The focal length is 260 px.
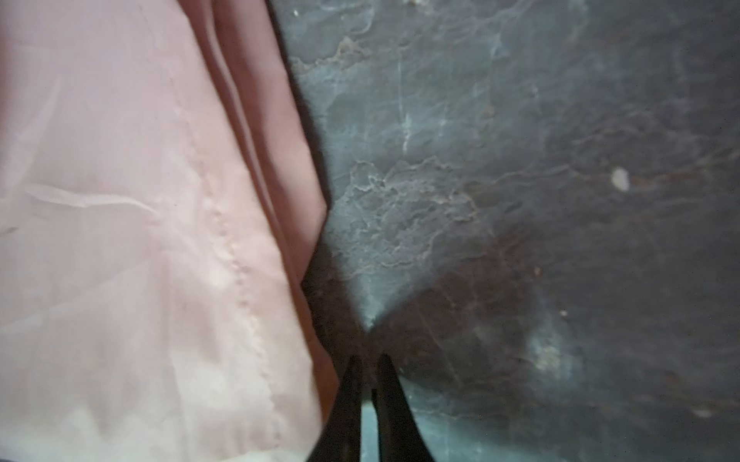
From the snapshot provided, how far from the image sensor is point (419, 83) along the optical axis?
0.089 meters

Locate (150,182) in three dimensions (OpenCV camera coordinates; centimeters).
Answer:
(-8.7, -1.6, 10.5)

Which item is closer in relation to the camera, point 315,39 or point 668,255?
point 668,255

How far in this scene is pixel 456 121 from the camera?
8.7 centimetres

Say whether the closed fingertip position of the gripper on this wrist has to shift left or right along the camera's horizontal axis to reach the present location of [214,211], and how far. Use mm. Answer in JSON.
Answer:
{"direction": "left", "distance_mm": 55}

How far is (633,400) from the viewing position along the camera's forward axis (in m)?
0.078

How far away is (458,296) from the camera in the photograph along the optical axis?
92 millimetres

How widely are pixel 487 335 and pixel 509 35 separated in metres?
0.091

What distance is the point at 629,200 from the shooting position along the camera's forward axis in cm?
7.4

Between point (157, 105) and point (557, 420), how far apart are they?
0.180 m

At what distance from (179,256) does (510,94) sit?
0.130 metres

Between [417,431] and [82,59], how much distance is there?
194mm

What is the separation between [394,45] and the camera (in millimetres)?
91

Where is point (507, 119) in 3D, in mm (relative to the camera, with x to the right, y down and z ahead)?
(45, -31, 82)

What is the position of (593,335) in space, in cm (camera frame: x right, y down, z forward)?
(7.0, 3.2, 8.0)

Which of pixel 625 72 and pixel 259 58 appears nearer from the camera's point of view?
pixel 625 72

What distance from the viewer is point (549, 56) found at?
3.03 inches

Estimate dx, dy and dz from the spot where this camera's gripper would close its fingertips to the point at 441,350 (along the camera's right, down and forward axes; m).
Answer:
(0.029, -0.007, 0.001)

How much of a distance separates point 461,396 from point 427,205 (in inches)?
2.61

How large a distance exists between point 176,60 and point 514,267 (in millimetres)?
138

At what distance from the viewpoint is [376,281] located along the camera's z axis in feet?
0.331

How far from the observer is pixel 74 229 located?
12.7 centimetres

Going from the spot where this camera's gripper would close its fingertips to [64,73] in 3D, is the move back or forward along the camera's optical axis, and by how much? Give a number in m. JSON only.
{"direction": "forward", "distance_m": 0.031}

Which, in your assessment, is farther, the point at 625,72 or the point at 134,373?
the point at 134,373

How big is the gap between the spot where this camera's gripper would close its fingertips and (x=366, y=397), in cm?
2.1
